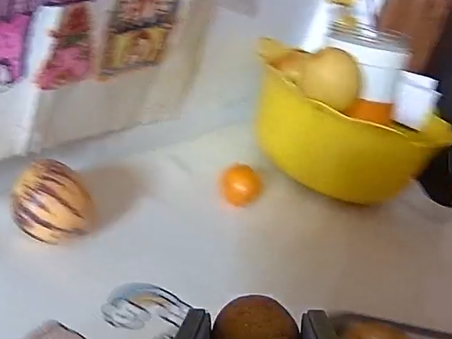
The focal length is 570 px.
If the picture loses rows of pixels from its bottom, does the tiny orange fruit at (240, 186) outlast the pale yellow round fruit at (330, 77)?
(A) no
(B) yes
A
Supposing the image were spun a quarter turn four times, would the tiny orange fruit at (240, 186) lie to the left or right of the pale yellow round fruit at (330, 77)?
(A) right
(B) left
B
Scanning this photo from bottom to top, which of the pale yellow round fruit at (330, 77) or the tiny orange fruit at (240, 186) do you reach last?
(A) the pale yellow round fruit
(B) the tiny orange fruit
A
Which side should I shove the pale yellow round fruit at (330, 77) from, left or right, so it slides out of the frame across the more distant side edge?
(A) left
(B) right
B
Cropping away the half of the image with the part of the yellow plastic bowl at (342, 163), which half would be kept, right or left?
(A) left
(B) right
A
